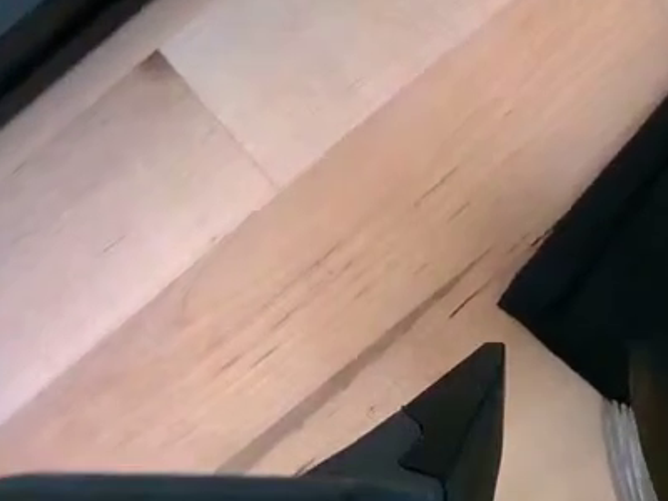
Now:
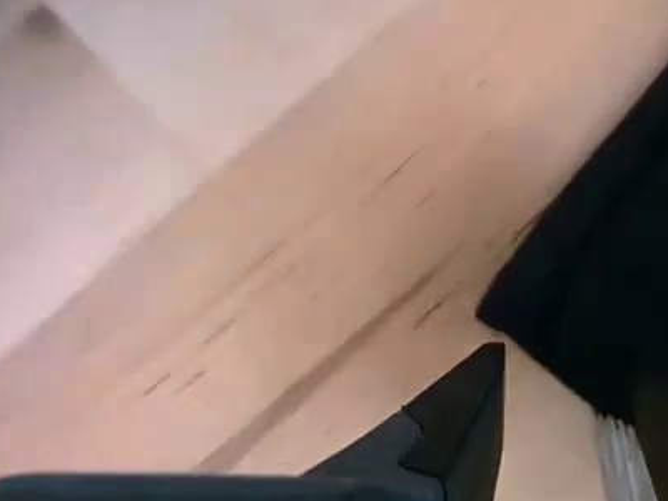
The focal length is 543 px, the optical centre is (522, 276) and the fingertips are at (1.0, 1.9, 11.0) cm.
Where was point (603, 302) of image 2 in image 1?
[609, 298]
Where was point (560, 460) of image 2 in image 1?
[568, 437]
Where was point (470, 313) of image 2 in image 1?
[496, 305]
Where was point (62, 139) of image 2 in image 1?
[163, 157]
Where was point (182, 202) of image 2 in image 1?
[257, 210]
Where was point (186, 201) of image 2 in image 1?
[260, 208]
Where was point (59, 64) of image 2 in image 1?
[164, 98]
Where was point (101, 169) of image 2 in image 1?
[192, 182]
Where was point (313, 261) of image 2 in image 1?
[363, 261]
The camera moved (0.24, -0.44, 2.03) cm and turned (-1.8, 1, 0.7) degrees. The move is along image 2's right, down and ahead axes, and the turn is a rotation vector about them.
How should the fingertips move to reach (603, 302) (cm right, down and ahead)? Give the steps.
Match in image 1: (609, 298)
Lens distortion: small
Corrected for the turn = (609, 298) rotated by (1.8, -1, -0.7) degrees = (599, 280)
Disparity in y = 280 − 302 = -22 px
Pixels from centre = 280 − 276 = 4 px
Depth = (focal length × move down − pixels from centre × move ahead) / disparity = (543 × (-0.44) − 4 × 2.03) / (-22) = (-238.92 − 8.12) / (-22) = -247.04 / (-22) = 11.2 cm
Right of the camera = (x − centre x) × depth / focal length = (603 − 522) × 11.2 / 543 = 1.7 cm
Down from the camera = (y − centre y) × depth / focal length = (302 − 276) × 11.2 / 543 = 0.5 cm
From the fingertips = (right, down, depth) − fingertips = (1.7, 0.5, 11.2) − (1.0, 1.9, 11.0) = (0.7, -1.4, 0.2) cm
Is that point where the fingertips would close? maybe
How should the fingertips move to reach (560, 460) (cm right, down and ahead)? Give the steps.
Match in image 1: (568, 437)
Lens distortion: small
Corrected for the turn = (568, 437) rotated by (1.8, -1, -0.7) degrees = (560, 418)
Disparity in y = 418 − 460 = -42 px
Pixels from centre = 418 − 276 = 142 px
Depth = (focal length × move down − pixels from centre × move ahead) / disparity = (543 × (-0.44) − 142 × 2.03) / (-42) = (-238.92 − 288.26) / (-42) = -527.18 / (-42) = 12.6 cm
Right of the camera = (x − centre x) × depth / focal length = (560 − 522) × 12.6 / 543 = 0.9 cm
Down from the camera = (y − centre y) × depth / focal length = (460 − 276) × 12.6 / 543 = 4.3 cm
From the fingertips = (right, down, depth) − fingertips = (0.9, 4.3, 12.6) − (1.0, 1.9, 11.0) = (-0.1, 2.4, 1.6) cm
Is that point where the fingertips would close? no
